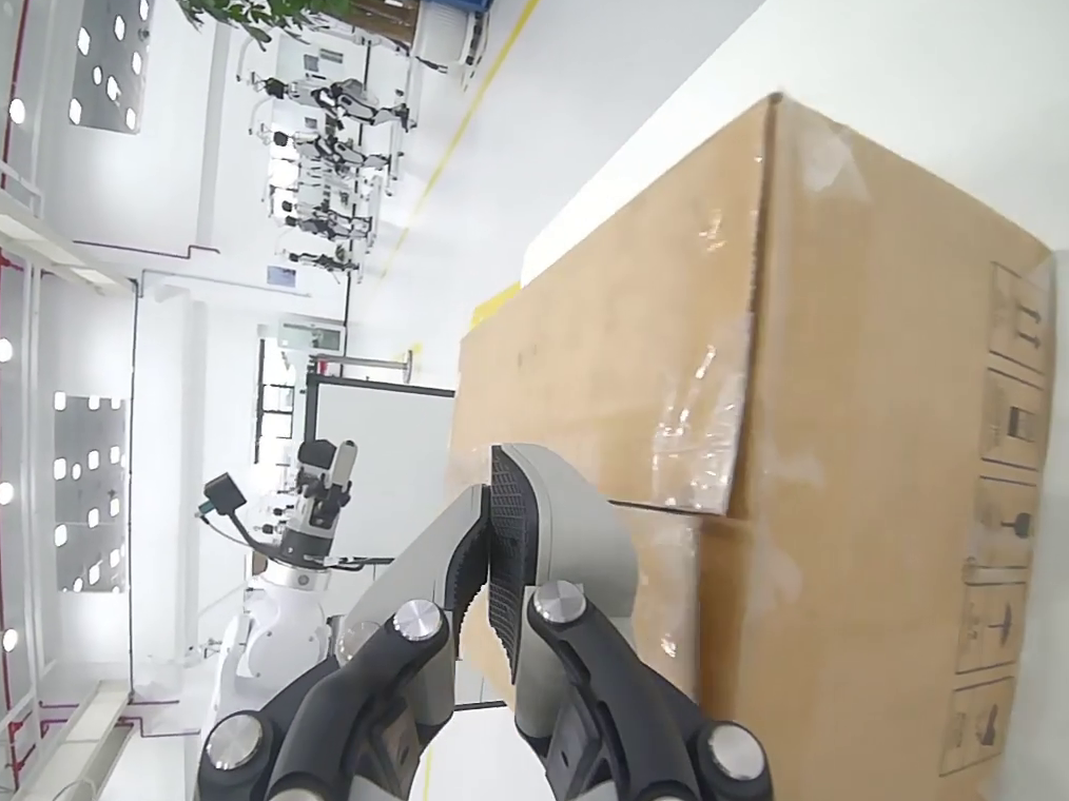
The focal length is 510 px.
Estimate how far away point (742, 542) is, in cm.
14.3
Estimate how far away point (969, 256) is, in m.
0.165
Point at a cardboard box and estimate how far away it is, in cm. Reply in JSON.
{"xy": [803, 344], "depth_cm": 14.3}
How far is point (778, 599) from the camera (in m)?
0.146
